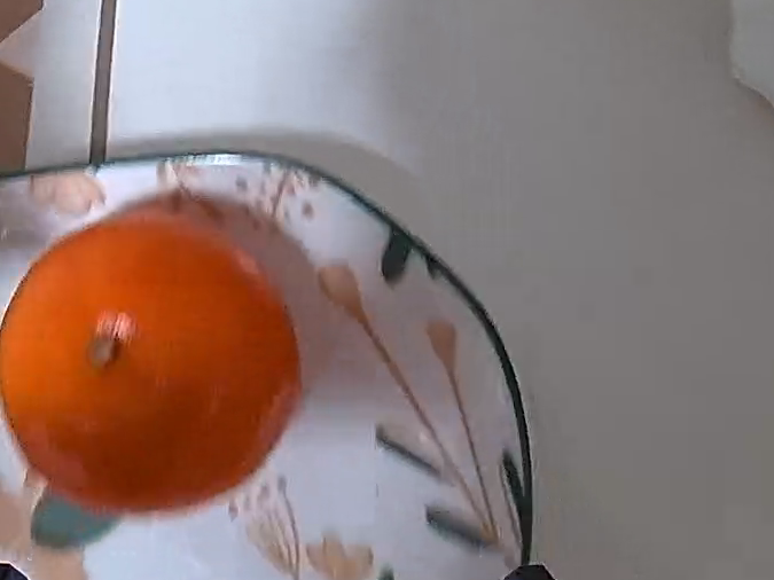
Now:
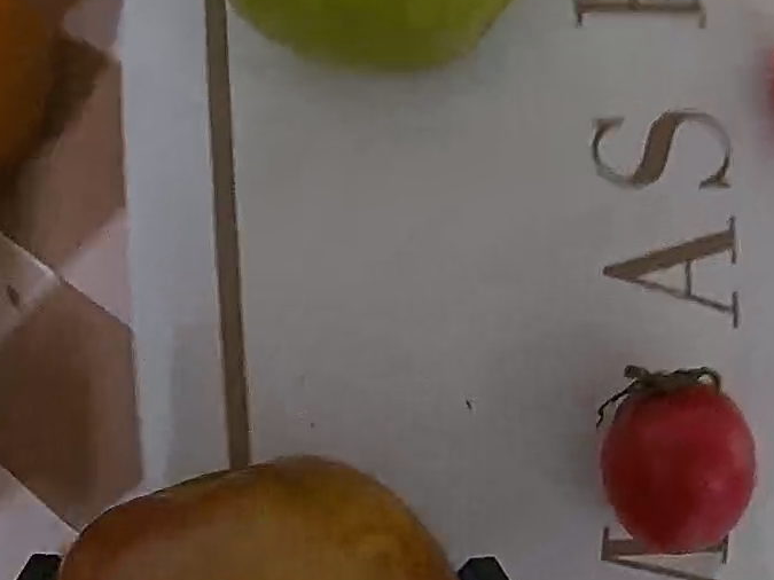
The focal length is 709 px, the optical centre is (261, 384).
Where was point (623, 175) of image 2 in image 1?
out of view
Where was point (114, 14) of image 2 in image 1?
out of view
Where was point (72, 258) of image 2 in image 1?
out of view
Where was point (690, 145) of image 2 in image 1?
out of view
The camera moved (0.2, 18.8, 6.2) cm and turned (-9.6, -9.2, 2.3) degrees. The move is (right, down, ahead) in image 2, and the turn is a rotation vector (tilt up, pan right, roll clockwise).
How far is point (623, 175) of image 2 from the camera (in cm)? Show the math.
Match in image 1: out of view, so can't triangulate
Estimated depth ≈ 11.5 cm
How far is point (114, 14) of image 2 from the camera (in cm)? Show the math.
Match in image 1: out of view, so can't triangulate
Estimated depth ≈ 14.0 cm
